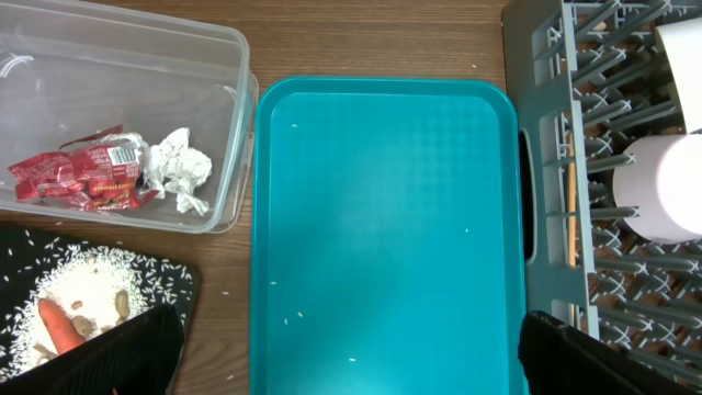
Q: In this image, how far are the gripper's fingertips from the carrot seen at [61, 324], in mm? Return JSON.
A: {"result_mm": 415}
